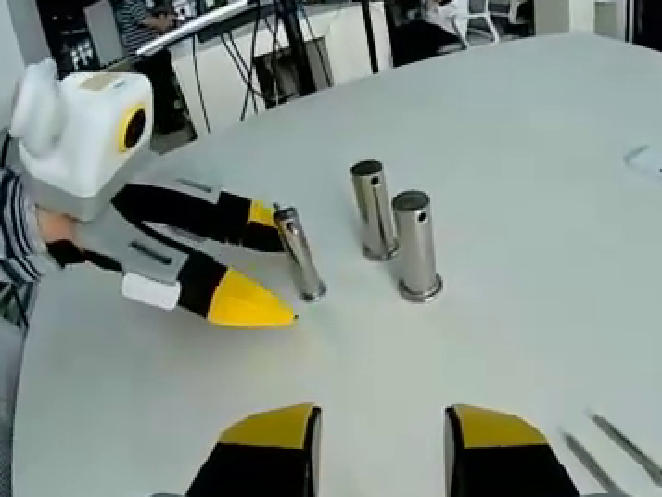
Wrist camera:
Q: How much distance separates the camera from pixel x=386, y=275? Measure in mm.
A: About 250 millimetres.
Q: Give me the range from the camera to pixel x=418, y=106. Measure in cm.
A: About 46.2 centimetres.
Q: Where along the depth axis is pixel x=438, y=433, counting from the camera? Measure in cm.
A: About 16.2 centimetres.
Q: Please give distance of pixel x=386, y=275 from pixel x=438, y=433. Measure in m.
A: About 0.112 metres.
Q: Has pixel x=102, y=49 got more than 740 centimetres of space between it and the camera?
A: No.
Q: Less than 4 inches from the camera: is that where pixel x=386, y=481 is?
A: No.
